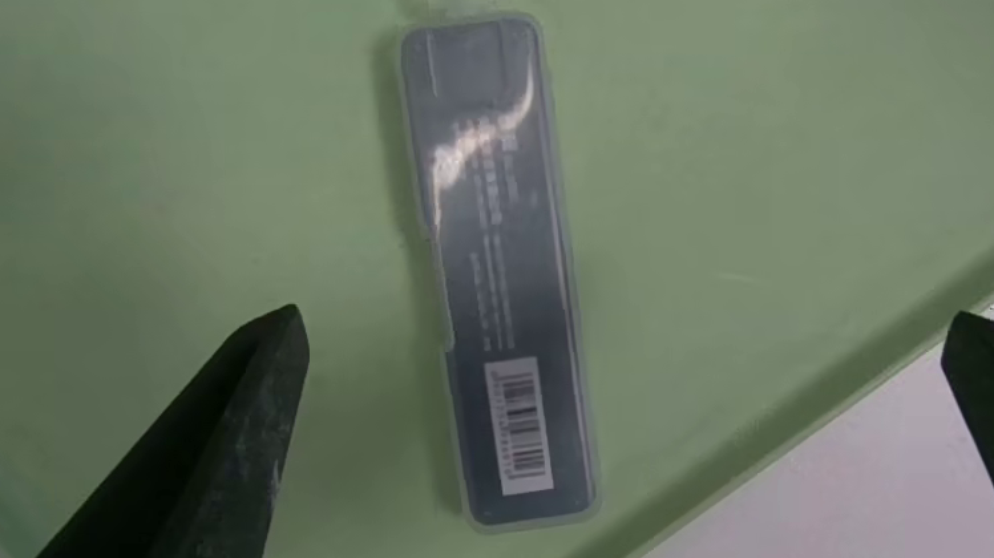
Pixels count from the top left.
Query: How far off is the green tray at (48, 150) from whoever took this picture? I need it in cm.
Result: 21.3cm
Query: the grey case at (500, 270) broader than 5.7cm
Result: no
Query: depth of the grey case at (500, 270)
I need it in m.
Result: 0.208m
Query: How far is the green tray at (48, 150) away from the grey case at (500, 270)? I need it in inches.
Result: 4.6in
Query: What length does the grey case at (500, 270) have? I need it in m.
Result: 0.123m
